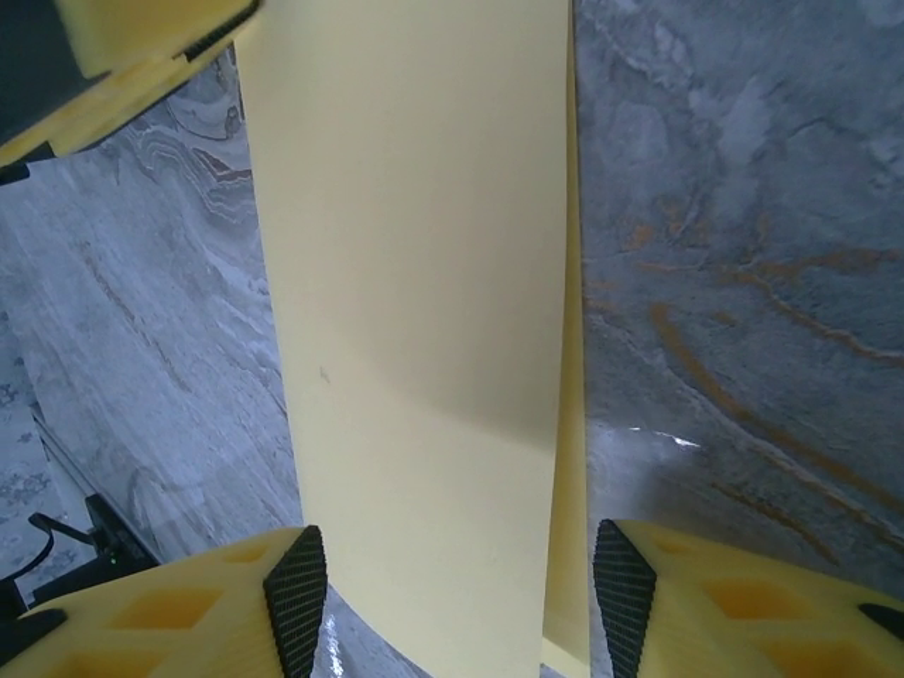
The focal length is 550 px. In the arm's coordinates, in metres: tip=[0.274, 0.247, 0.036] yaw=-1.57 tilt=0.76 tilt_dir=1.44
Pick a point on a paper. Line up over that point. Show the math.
Paper: pixel (411, 281)
Spot straight below the gripper: (544, 484)
Gap right in the image ≈ -0.034 m
Gap up in the image ≈ 0.036 m
Image right, in the arm's axes = (cos(yaw), sin(yaw)) = (cos(-1.57), sin(-1.57)) = (0.001, -1.000)
Image up, in the arm's axes = (-sin(yaw), cos(yaw)) = (1.000, 0.001)
Move = gap right · image right + gap up · image up = -0.034 · (0.001, -1.000) + 0.036 · (1.000, 0.001) = (0.036, 0.034) m
New position = tip + move = (0.274, 0.247) + (0.036, 0.034) = (0.310, 0.281) m
Distance to move = √(0.036² + 0.034²) = 0.050 m
Lined up before moving (within 0.02 m)? 0.050 ≥ 0.02, so no
